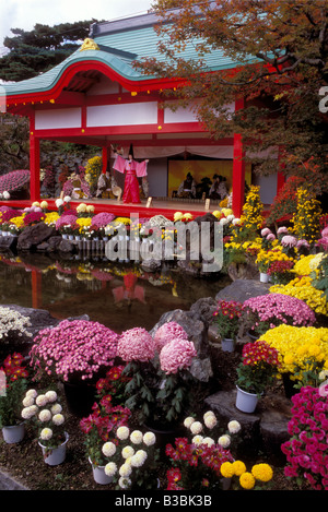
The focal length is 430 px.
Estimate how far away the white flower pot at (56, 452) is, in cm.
322.3
